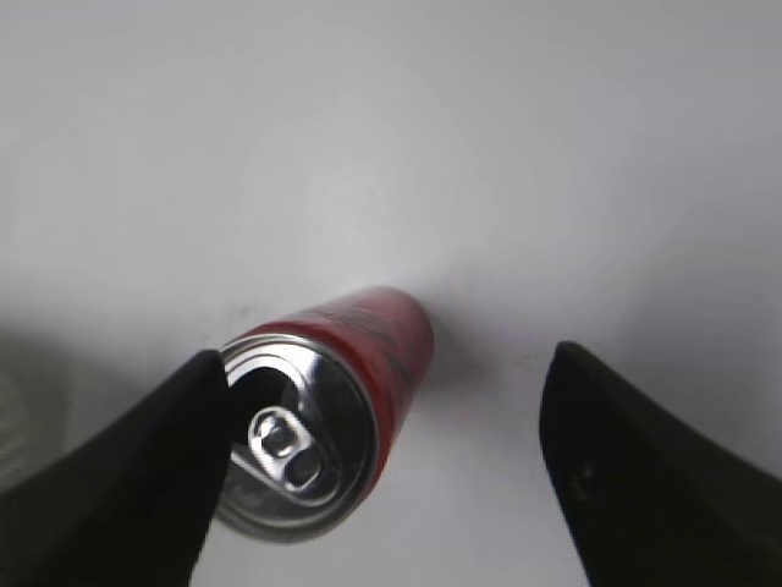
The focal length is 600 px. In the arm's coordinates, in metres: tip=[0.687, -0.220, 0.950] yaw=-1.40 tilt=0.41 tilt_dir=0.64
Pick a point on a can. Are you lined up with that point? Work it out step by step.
Can: pixel (320, 410)
Going straight down, the gripper lands at: (404, 371)
Offset right in the picture ≈ -0.015 m
Offset up in the picture ≈ -0.006 m
Picture right, in the arm's axes = (cos(yaw), sin(yaw)) = (cos(-1.40), sin(-1.40)) = (0.170, -0.985)
Picture up, in the arm's axes = (-sin(yaw), cos(yaw)) = (0.985, 0.170)
Move = offset right × picture right + offset up × picture up = -0.015 × (0.170, -0.985) + (-0.006) × (0.985, 0.170) = (-0.008, 0.014) m
Goal = tip + move = (0.687, -0.220) + (-0.008, 0.014) = (0.679, -0.206) m
Distance to move = √((-0.008)² + 0.014²) = 0.016 m
Lined up (within 0.02 m)? 0.016 < 0.02, so yes
